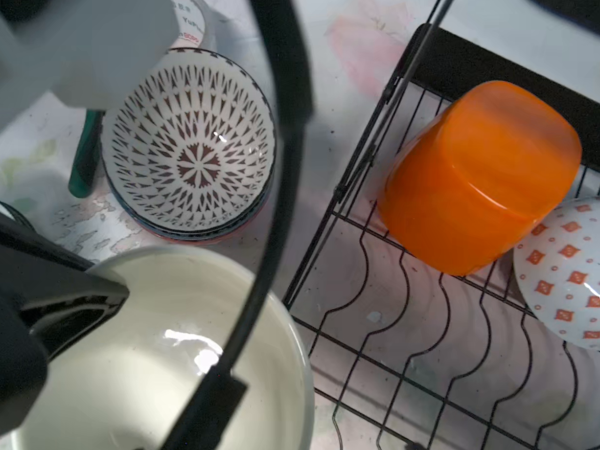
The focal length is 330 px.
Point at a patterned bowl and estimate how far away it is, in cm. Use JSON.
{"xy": [187, 139], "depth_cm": 26.0}
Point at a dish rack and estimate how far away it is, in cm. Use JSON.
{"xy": [579, 438], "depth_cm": 25.6}
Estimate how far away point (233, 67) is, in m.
0.22
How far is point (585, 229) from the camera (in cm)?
23.7
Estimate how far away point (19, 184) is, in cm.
29.6
